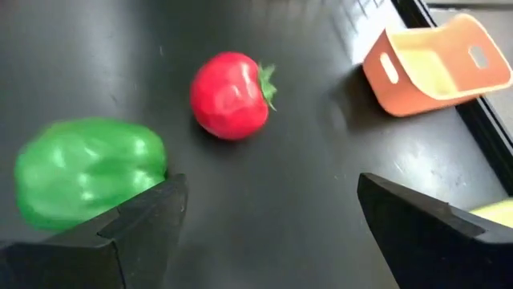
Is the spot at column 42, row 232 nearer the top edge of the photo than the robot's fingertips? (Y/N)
N.
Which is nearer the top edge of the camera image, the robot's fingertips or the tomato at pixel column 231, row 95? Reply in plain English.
The tomato at pixel column 231, row 95 is nearer the top of the camera image than the robot's fingertips.
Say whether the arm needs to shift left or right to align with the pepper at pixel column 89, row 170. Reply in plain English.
Measured against the claw, the pepper at pixel column 89, row 170 lies left.
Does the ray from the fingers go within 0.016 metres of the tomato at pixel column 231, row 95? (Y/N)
N.
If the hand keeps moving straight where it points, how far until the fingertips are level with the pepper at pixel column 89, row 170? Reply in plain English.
Only counting the approach direction, the pepper at pixel column 89, row 170 is forward of the fingertip plane by 3.3 centimetres.
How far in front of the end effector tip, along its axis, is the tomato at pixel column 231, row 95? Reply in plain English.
Depth-wise, along the approach, the tomato at pixel column 231, row 95 lies in front of the fingers by 9.3 centimetres.
